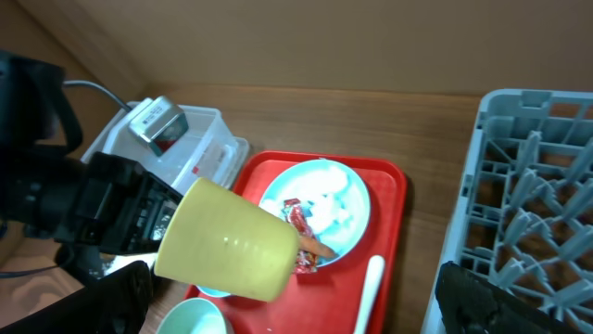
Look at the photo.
Operator check: the red tray at (x=313, y=309) left or right of TCP? Right.
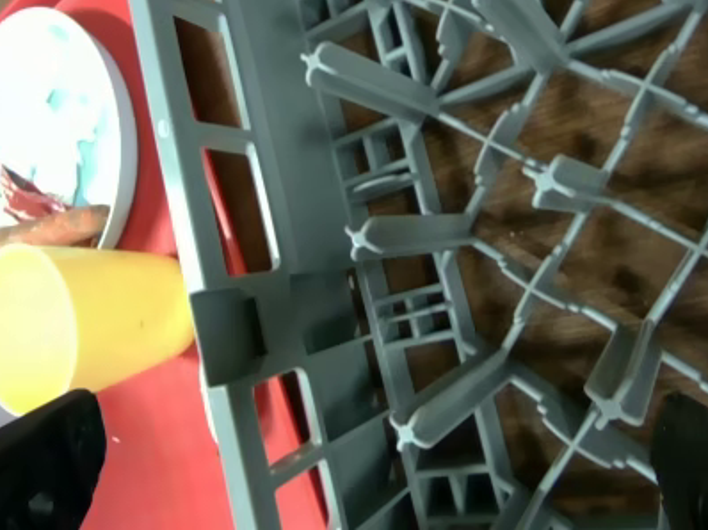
Operator check: the red tray at (x=162, y=491) left or right of TCP? Left.
